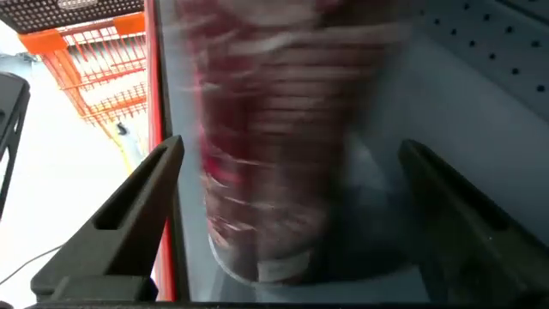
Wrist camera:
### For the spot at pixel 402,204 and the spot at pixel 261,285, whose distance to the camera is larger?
The spot at pixel 402,204

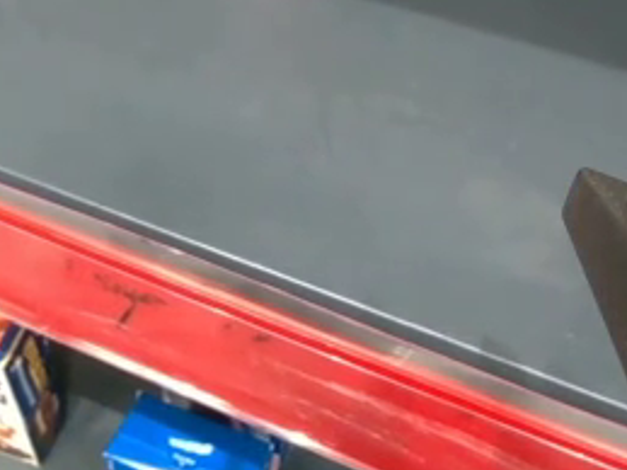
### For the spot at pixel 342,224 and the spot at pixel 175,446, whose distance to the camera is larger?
The spot at pixel 175,446

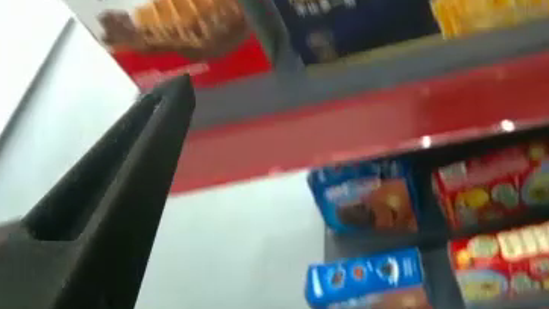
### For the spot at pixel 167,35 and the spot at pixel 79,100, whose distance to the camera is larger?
The spot at pixel 79,100

